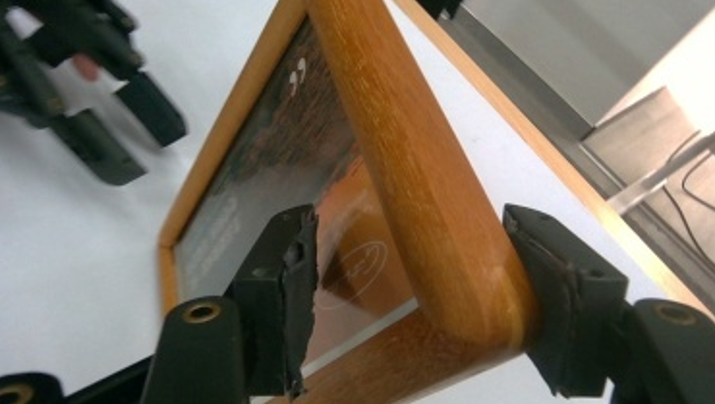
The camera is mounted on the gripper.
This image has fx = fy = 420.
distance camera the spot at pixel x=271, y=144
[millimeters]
Around 156 millimeters.
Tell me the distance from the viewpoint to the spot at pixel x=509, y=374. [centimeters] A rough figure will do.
Roughly 25 centimeters.
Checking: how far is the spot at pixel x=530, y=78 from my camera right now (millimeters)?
Maybe 1724 millimeters.
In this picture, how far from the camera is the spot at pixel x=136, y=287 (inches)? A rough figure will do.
The camera is 8 inches from the spot at pixel x=136, y=287.
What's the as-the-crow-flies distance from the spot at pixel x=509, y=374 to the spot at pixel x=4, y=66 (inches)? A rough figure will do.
approx 12 inches
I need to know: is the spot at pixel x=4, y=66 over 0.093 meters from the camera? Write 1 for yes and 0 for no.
1
